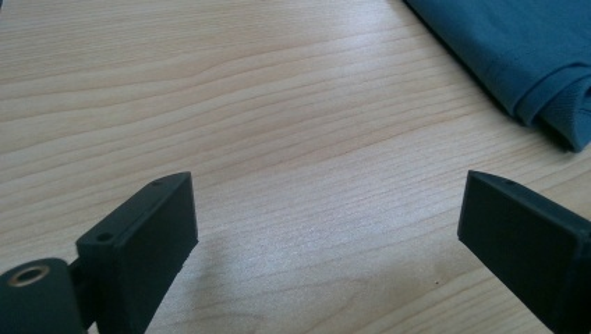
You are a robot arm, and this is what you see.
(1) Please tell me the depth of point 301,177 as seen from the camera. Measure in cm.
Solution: 13.5cm
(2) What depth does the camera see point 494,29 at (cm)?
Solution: 17.0cm
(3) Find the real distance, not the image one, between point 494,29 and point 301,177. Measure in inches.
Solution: 5.6in
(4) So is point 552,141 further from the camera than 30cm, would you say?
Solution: No
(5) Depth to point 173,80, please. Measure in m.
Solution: 0.158m
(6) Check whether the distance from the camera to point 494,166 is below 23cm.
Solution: Yes
